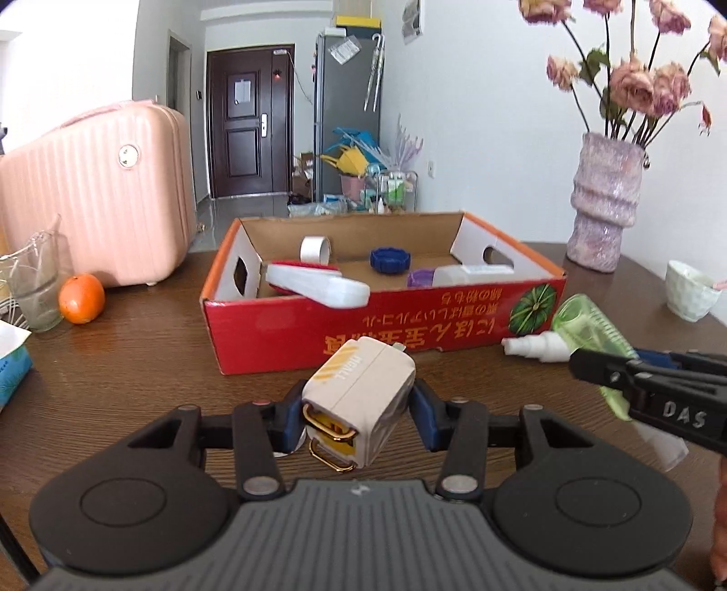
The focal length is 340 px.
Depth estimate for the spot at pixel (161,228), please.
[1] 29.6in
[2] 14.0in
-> [2] 14.0in
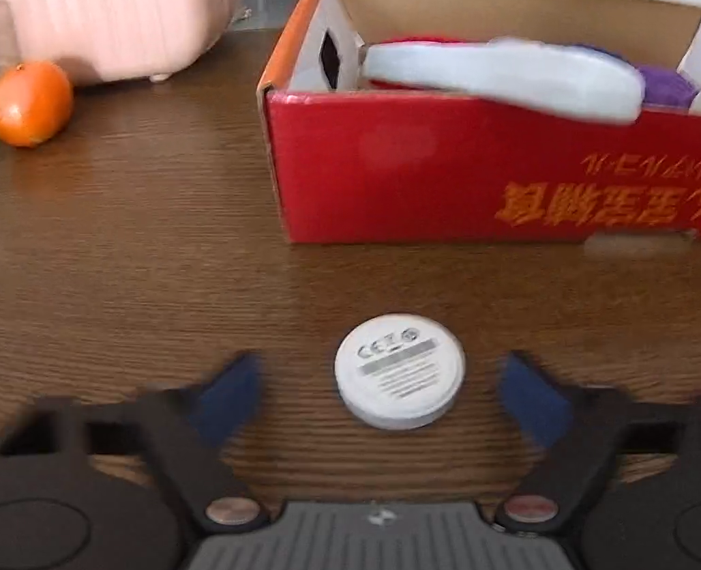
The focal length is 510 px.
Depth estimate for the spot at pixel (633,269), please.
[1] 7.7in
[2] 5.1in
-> [1] 7.7in
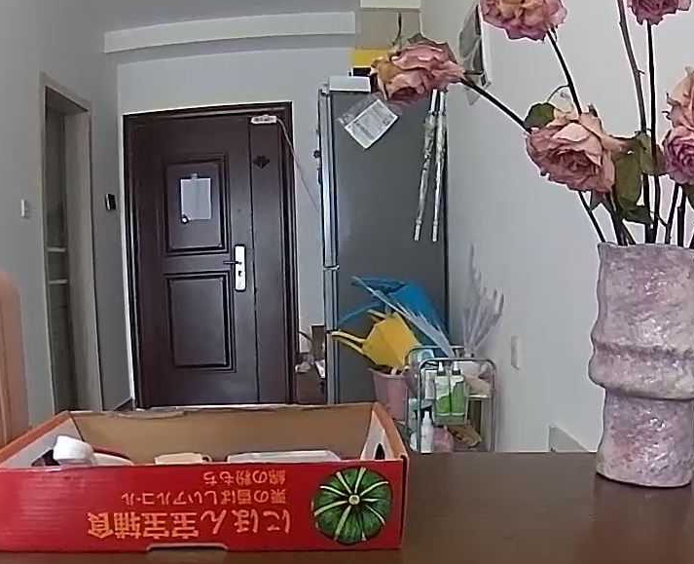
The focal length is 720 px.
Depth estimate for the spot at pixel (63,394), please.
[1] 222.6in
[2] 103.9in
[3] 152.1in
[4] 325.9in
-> [3] 152.1in
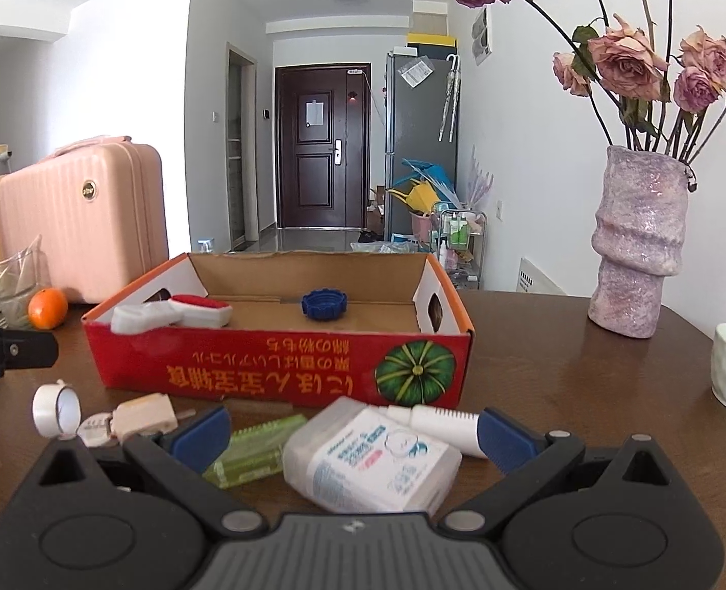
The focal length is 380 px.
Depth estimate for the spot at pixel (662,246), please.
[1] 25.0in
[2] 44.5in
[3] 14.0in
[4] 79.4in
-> [3] 14.0in
